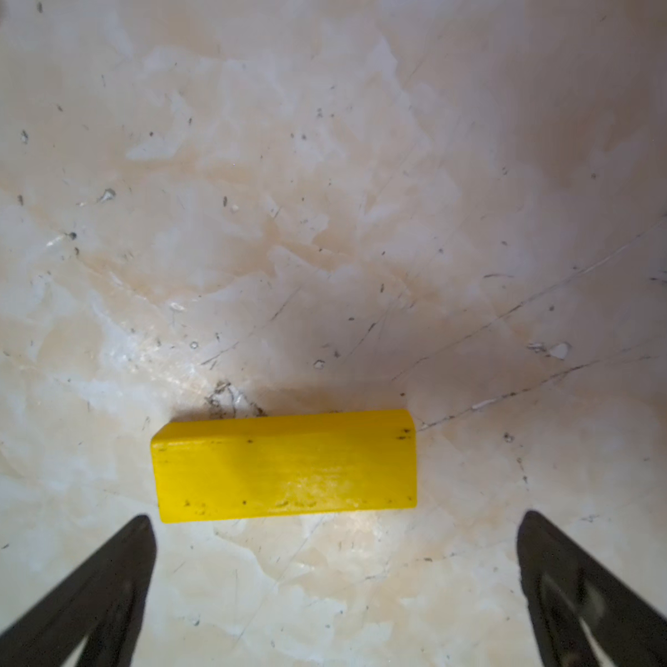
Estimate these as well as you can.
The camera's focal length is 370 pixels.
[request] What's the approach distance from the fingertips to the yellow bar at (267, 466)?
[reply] 0.033 metres
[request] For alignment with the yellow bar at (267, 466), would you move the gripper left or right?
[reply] left
